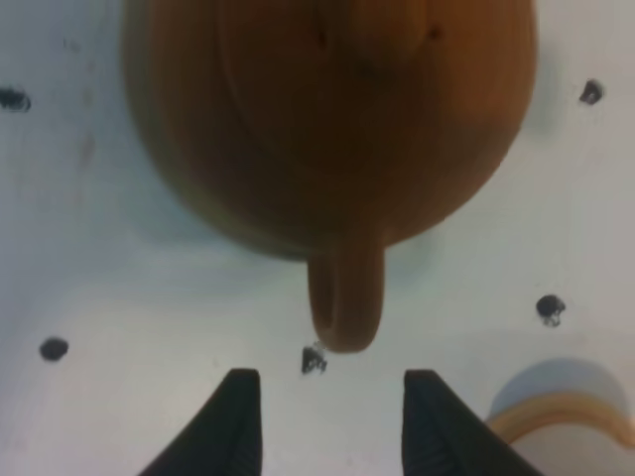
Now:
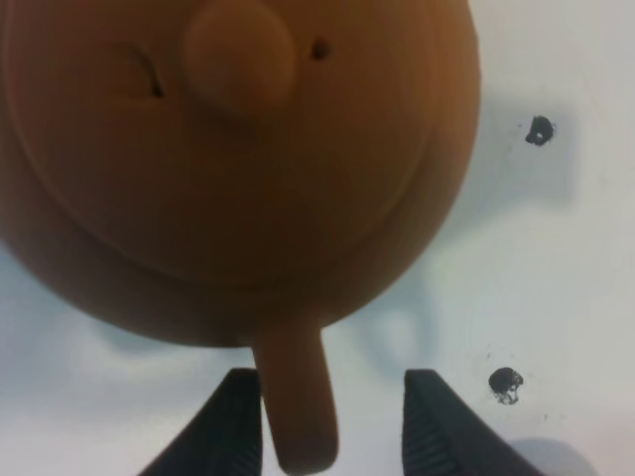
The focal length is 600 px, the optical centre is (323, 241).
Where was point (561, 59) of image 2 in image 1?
[613, 31]
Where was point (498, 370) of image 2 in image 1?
[544, 296]
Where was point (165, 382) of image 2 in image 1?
[271, 286]
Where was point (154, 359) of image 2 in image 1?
[264, 267]
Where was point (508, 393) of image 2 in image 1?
[552, 317]
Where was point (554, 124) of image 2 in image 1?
[603, 88]
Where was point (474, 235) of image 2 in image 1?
[531, 180]
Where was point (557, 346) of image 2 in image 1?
[595, 280]
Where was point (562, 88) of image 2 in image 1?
[612, 57]
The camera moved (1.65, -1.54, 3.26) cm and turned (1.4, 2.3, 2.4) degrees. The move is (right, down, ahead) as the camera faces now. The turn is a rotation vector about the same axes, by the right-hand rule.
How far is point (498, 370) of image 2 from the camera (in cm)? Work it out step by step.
Same point in image 1: (544, 296)
Lens distortion: small
With the camera's turn undone = (544, 296) rotated by (-1.4, -2.3, -2.4) degrees = (520, 301)
Disparity in y = 301 - 370 = -69 px
Pixels from centre = 301 - 241 = 60 px
Depth = (focal length * move down - pixels from centre * move ahead) / disparity = (600 * (-1.54) - 60 * 3.26) / (-69) = (-924 - 195.6) / (-69) = -1119.6 / (-69) = 16.2 cm
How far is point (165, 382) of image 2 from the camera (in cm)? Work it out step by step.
Same point in image 1: (271, 286)
Lens distortion: small
With the camera's turn undone = (271, 286) rotated by (-1.4, -2.3, -2.4) degrees = (249, 304)
Disparity in x = 249 - 165 = 84 px
Pixels from centre = 249 - 323 = -74 px
Depth = (focal length * move right - pixels from centre * move ahead) / disparity = (600 * 1.65 - (-74) * 3.26) / 84 = (990 - (-241.24)) / 84 = 1231.24 / 84 = 14.7 cm
